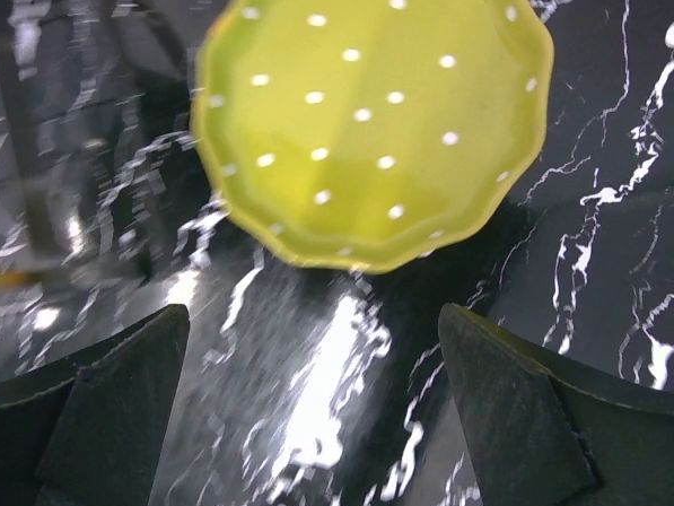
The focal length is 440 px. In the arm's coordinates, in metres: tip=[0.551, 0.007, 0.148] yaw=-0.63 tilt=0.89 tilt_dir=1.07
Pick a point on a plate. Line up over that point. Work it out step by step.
Plate: pixel (369, 119)
Going straight down, the gripper lands at: (348, 289)
Error right in the image ~ 0.016 m
Error up in the image ~ 0.100 m
Image right, in the arm's axes = (cos(yaw), sin(yaw)) = (cos(-0.63), sin(-0.63)) = (0.808, -0.589)
Image up, in the arm's axes = (-sin(yaw), cos(yaw)) = (0.589, 0.808)
Move = error right * image right + error up * image up = 0.016 * (0.808, -0.589) + 0.100 * (0.589, 0.808) = (0.072, 0.071) m
Target = tip + move = (0.551, 0.007) + (0.072, 0.071) = (0.623, 0.078) m
Distance to move = sqrt(0.072**2 + 0.071**2) = 0.101 m
Lined up before the move (within 0.02 m)? 0.101 >= 0.02, so no
